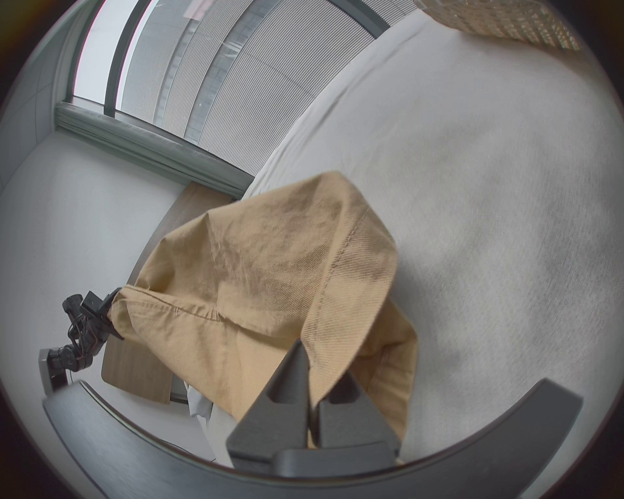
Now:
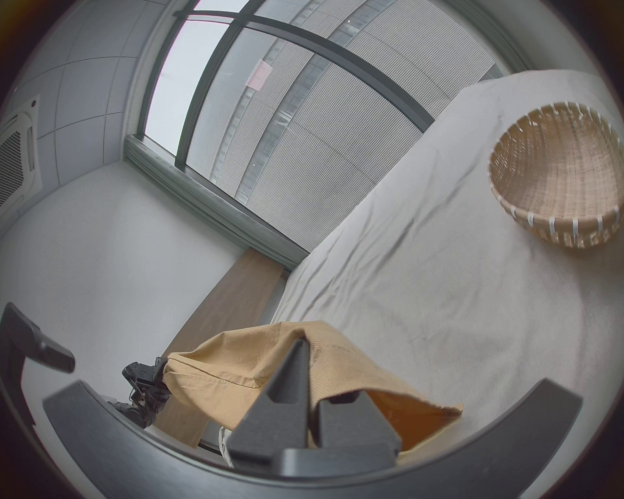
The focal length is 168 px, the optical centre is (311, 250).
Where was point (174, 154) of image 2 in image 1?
[102, 103]
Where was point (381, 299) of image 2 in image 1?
[302, 169]
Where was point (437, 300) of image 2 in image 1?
[363, 132]
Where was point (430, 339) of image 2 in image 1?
[353, 173]
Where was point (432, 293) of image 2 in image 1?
[357, 130]
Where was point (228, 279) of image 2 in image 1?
[170, 217]
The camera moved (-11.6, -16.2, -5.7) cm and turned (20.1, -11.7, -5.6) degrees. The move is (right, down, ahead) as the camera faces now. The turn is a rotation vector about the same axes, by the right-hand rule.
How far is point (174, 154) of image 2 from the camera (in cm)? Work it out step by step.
Match in image 1: (102, 103)
Lens distortion: too large to triangulate
Depth: about 137.2 cm
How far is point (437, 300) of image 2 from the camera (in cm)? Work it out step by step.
Match in image 1: (363, 132)
Lens distortion: too large to triangulate
Depth: about 25.4 cm
